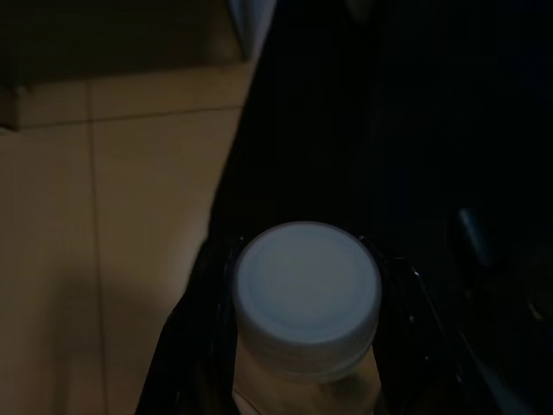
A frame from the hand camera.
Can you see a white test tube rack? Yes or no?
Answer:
no
Not the pixel distance, the real one: how far is pixel (169, 60) from pixel (155, 77)? Round it.
Answer:
approx. 0.05 m
Give the depth of pixel (115, 341) relative to the camera. Round it.
Answer:
approx. 0.78 m
Check whether the camera can see a white-capped bottle. Yes or no?
Answer:
yes
